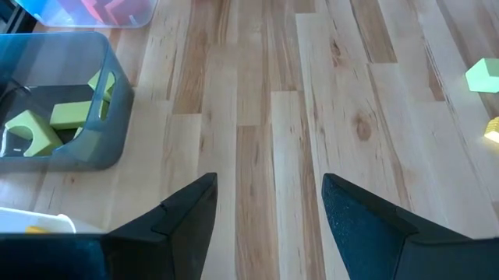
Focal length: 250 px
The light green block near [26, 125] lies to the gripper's left.
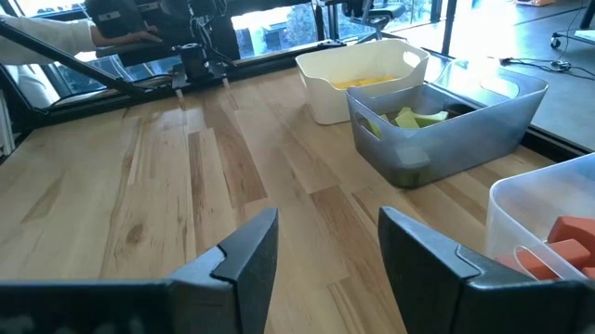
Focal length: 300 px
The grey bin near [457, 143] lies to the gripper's right.
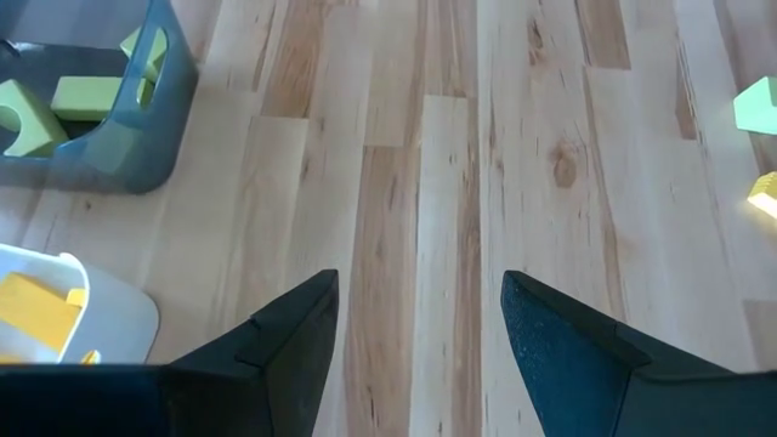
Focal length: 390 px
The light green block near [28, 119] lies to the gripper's left.
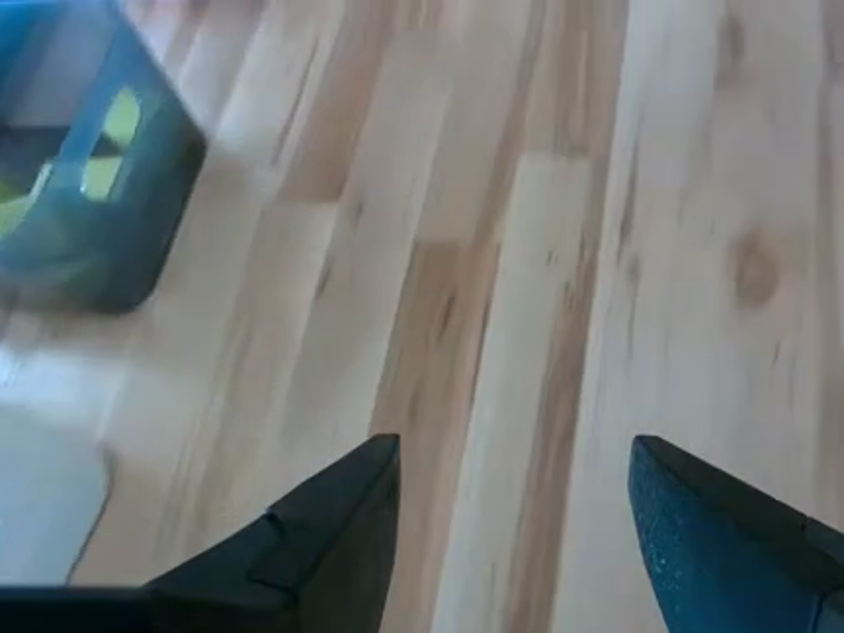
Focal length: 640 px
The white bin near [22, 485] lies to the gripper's left.
